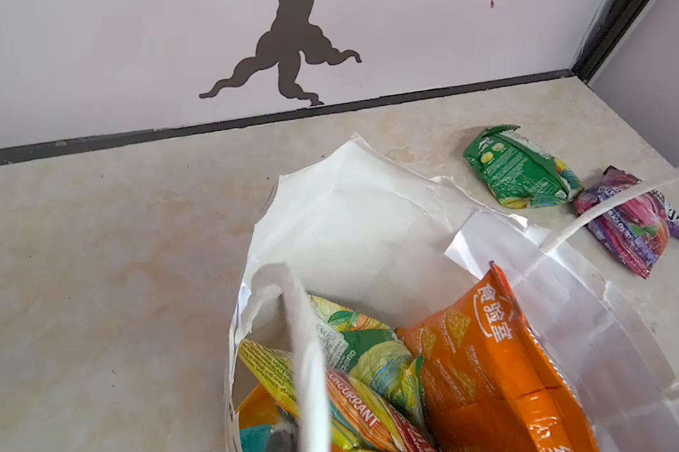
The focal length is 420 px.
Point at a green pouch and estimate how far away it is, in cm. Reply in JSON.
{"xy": [526, 176], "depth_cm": 57.0}
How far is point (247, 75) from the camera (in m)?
0.607
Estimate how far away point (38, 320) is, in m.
0.422
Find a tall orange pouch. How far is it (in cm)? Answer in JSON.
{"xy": [505, 413], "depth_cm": 21.0}
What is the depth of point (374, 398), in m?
0.243
